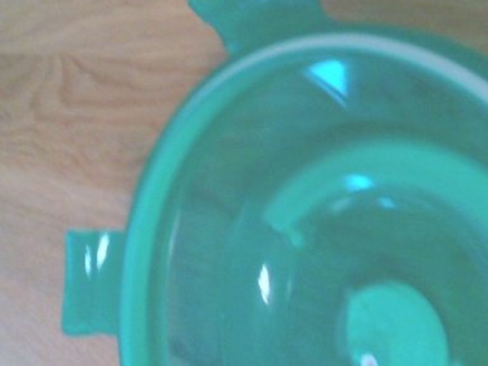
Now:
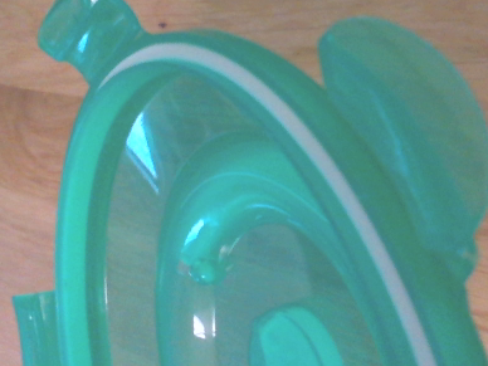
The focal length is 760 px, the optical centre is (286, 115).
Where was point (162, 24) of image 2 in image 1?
out of view
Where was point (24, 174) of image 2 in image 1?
out of view
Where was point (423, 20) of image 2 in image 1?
out of view
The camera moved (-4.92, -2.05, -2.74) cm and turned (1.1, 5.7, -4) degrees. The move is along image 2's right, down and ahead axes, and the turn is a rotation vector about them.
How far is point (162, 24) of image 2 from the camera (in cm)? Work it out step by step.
Same point in image 1: out of view, so can't triangulate
Depth ≈ 31.6 cm
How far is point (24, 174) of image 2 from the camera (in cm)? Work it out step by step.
Same point in image 1: out of view, so can't triangulate
Depth ≈ 36.9 cm
